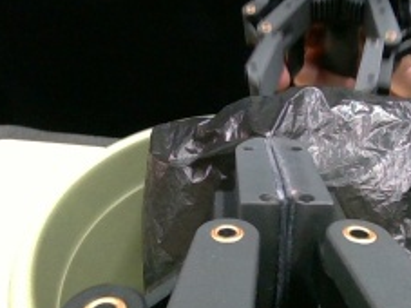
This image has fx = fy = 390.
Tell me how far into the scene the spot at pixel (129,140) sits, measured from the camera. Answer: 0.8 feet
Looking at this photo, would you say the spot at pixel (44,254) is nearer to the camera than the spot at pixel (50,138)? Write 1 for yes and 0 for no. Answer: 1
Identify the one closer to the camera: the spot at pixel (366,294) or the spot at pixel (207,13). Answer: the spot at pixel (366,294)
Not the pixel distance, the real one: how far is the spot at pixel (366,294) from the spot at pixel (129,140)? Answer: 0.6 feet
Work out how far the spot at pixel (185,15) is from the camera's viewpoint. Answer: 4.3 feet
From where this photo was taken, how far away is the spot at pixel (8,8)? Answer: 4.6 feet
